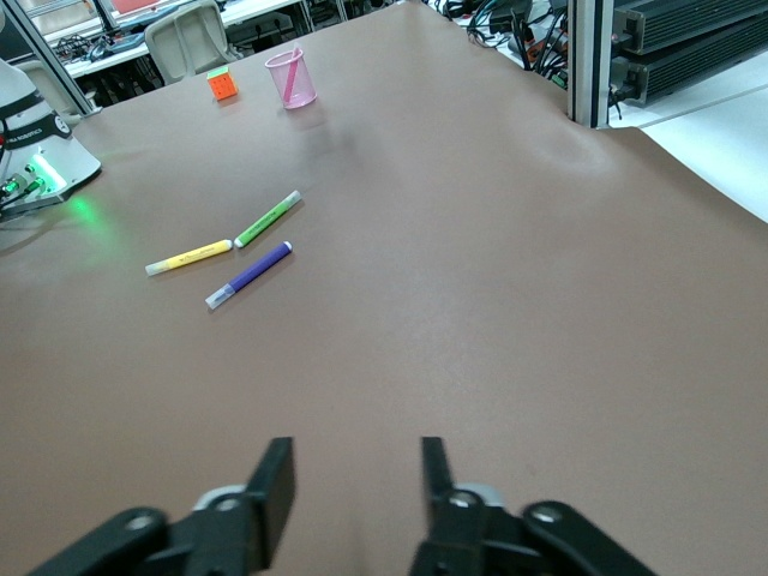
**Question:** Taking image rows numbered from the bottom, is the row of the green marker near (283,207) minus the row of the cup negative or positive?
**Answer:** Negative.

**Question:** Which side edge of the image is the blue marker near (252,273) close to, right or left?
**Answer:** Left.

